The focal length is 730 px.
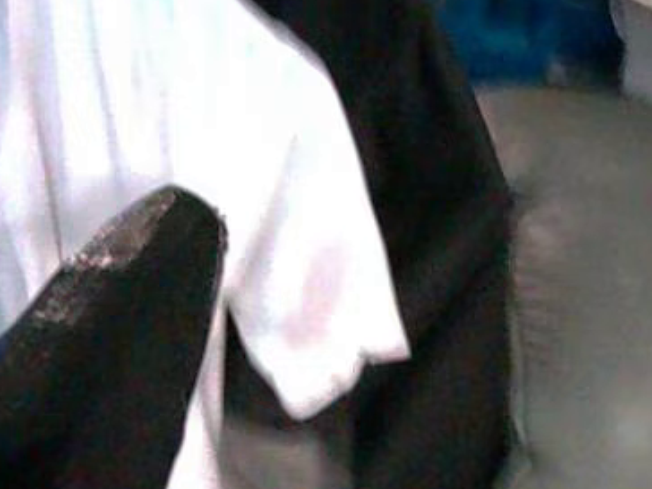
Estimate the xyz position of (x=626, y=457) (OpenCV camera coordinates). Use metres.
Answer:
(0.190, 0.135, 0.449)

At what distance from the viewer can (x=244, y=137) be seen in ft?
1.067

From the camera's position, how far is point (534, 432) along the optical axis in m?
0.457

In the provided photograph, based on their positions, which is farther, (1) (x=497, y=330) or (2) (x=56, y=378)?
(1) (x=497, y=330)

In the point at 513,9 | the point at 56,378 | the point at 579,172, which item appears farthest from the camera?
the point at 513,9

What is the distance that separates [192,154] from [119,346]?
28.4 centimetres

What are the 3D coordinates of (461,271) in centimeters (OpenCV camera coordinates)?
(6.8, 1.3, 35.8)

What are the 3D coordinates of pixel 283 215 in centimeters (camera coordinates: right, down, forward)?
(-1.8, -1.3, 32.7)

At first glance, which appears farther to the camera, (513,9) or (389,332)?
(513,9)

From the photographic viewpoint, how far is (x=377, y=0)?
36.1 cm

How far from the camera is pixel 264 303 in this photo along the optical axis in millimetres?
372

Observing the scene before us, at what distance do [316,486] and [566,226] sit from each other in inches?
23.59

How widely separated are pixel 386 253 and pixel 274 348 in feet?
0.322

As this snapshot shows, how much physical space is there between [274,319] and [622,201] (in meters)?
0.314

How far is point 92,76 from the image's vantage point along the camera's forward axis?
376 mm

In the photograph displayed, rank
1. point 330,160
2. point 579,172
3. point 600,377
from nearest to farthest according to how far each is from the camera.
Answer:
point 330,160 < point 600,377 < point 579,172

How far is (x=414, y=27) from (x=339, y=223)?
0.114m

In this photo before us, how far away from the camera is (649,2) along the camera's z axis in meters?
0.621

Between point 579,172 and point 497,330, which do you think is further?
point 579,172

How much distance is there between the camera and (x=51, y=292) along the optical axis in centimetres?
7.3

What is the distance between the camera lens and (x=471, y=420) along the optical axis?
452 mm

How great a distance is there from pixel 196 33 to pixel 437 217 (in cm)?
14.0

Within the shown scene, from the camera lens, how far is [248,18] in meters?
0.300
